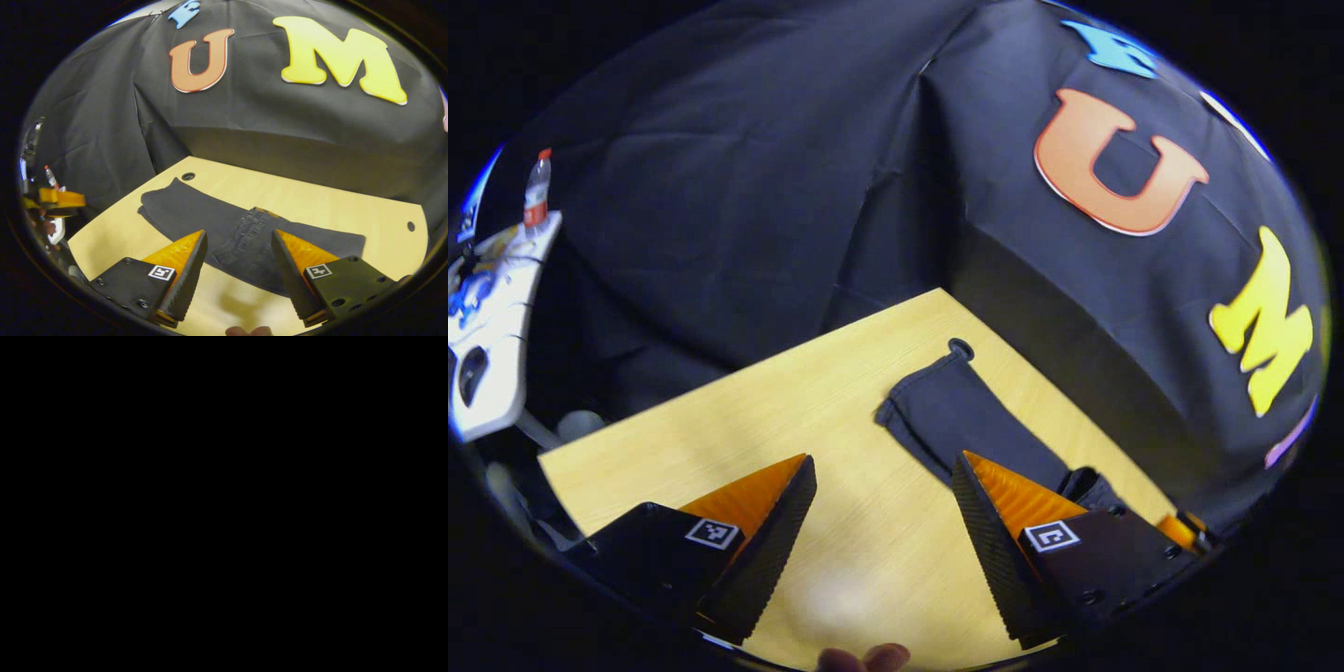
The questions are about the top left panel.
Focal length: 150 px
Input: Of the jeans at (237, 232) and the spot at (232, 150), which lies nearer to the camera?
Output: The jeans at (237, 232).
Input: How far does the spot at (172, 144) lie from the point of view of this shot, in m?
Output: 0.787 m.
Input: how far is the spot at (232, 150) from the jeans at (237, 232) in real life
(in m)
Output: 0.379 m.
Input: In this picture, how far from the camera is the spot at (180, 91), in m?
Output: 0.565 m.
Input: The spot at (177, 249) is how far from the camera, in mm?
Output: 98 mm.
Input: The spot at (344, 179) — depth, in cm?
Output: 36.6 cm.
